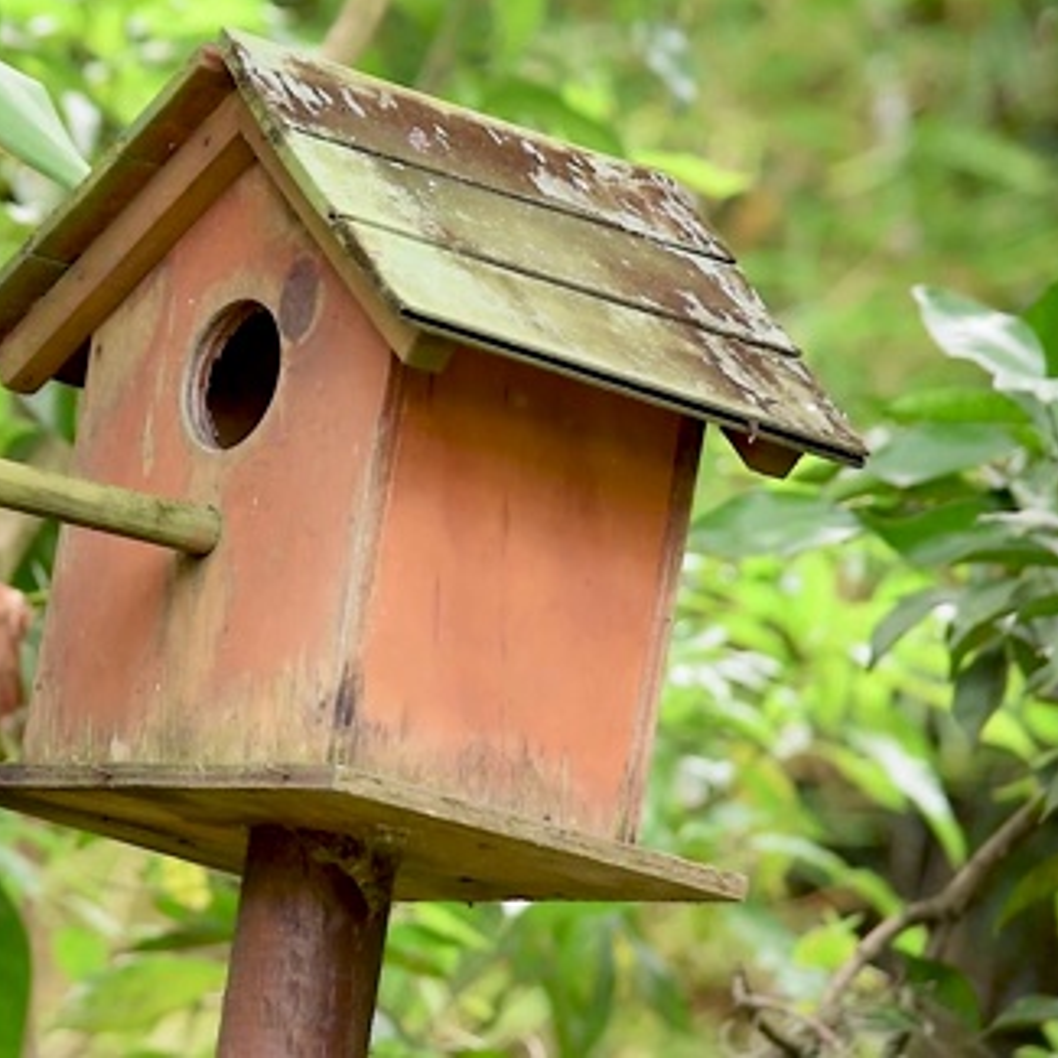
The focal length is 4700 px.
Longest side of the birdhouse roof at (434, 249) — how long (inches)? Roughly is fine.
Approximately 9 inches.
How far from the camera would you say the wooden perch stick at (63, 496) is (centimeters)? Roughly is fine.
130 centimeters from the camera.
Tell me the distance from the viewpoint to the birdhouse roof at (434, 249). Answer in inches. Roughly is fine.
The depth is 52 inches.
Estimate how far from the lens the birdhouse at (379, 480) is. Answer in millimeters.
Depth: 1318 millimeters.
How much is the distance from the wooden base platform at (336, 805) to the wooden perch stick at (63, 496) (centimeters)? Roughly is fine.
Looks like 11 centimeters.
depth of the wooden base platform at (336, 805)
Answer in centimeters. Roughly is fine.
Approximately 129 centimeters.
